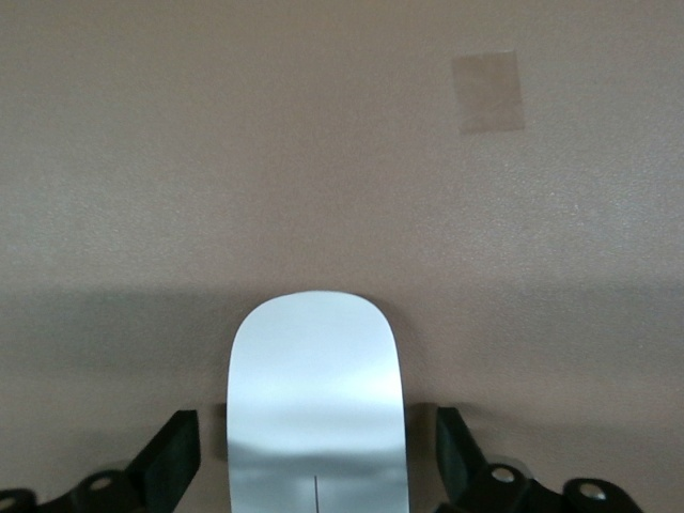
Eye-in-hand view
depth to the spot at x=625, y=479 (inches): 5.7
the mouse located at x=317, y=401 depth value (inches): 5.3
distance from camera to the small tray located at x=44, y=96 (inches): no small tray visible
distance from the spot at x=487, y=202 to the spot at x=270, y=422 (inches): 4.2
